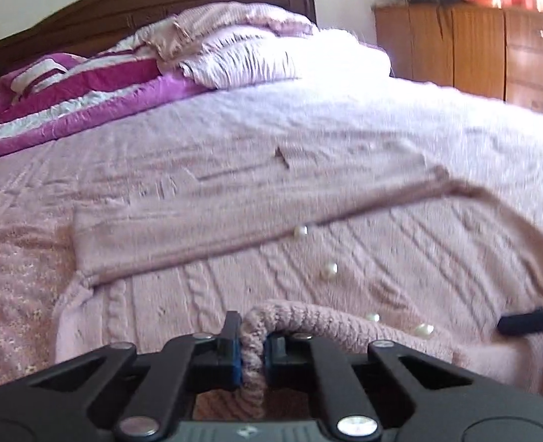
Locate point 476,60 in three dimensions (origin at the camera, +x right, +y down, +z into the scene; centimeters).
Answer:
(110.1, -85.0, 163.6)

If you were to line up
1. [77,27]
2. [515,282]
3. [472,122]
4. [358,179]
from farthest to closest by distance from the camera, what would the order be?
1. [77,27]
2. [472,122]
3. [358,179]
4. [515,282]

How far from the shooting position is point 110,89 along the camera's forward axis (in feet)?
4.949

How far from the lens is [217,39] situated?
1.326 meters

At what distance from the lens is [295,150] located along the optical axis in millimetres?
542

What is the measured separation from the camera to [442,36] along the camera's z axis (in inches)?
70.92

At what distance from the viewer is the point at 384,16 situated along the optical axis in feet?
7.378

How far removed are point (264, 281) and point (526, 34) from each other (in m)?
1.817

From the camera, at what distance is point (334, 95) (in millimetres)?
1048

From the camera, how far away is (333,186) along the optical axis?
0.416m

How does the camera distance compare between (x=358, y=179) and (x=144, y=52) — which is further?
(x=144, y=52)

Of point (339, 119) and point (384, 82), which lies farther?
point (384, 82)

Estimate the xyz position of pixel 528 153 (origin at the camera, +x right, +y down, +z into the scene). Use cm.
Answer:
(43.5, -11.5, 51.4)

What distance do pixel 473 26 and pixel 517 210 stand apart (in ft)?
5.828

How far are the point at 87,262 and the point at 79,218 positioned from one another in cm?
11.4

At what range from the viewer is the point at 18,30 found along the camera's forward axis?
1.629m

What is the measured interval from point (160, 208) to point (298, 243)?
166 mm

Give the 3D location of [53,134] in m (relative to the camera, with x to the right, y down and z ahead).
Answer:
(-0.763, -0.313, 1.133)

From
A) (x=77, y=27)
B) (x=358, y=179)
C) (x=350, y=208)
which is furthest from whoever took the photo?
(x=77, y=27)

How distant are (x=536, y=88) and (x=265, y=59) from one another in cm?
127.2

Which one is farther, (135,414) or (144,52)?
(144,52)

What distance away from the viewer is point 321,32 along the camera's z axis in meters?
1.510

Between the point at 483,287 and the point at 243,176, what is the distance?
333 millimetres
